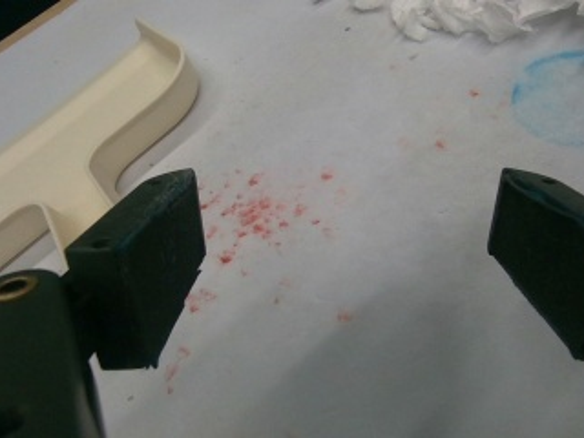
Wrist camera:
Prompt: So how far is the spot at pixel (28, 132) from the spot at pixel (103, 150) in millimeters? Answer in JSON.
Response: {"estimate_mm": 99}

Prompt: need distance the spot at pixel (427, 46) to the spot at pixel (448, 398)
In millimeters, please. Answer in JSON.
Response: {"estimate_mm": 149}

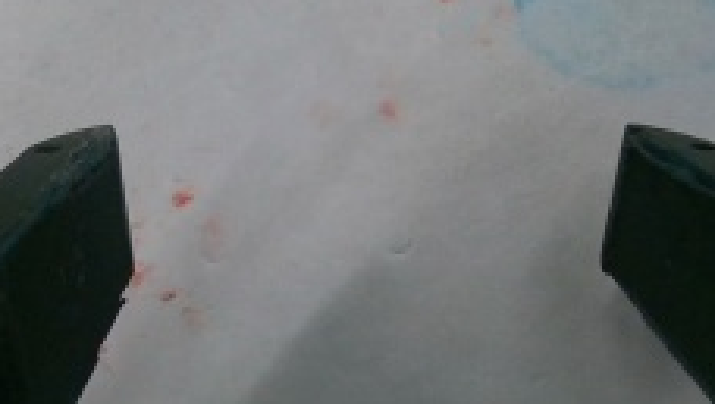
Prompt: So how far is the spot at pixel (453, 70) from the spot at pixel (522, 186) in millimeters? Answer in JSON.
Response: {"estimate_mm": 29}

Prompt: need distance the spot at pixel (98, 286) to the spot at pixel (509, 189)
In millimeters, please. Answer in JSON.
Response: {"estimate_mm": 69}

